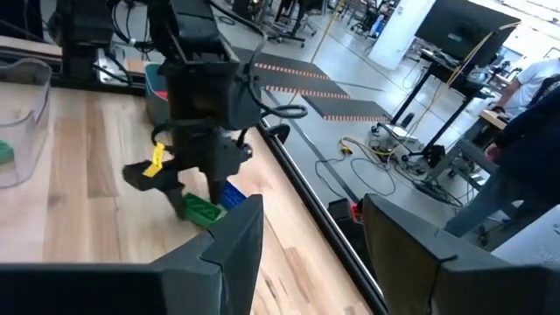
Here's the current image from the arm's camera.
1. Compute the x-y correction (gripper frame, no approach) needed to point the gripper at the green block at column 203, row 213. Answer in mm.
It's 135 millimeters to the left and 177 millimeters down in the gripper's frame.
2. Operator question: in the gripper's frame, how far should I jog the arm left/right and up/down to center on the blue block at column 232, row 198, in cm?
The sideways and vertical offset from the gripper's axis to the blue block at column 232, row 198 is 9.8 centimeters to the left and 17.4 centimeters down.
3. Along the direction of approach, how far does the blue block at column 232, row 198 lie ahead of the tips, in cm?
It's 33.0 centimeters.
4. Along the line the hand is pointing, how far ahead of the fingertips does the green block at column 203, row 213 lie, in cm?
Roughly 28.7 centimeters.
